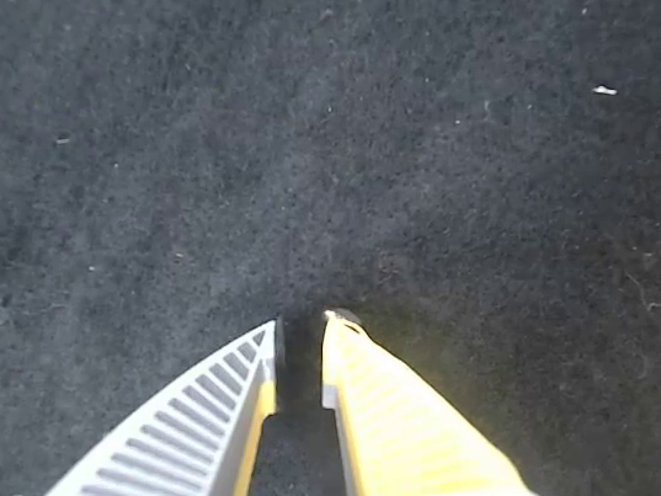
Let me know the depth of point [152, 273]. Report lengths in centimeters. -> 12.6 cm
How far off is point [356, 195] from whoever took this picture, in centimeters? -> 12.5 cm
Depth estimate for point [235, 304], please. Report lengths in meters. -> 0.127 m
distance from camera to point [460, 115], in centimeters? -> 12.5 cm
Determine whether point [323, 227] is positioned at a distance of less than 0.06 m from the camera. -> no
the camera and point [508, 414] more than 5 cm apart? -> yes
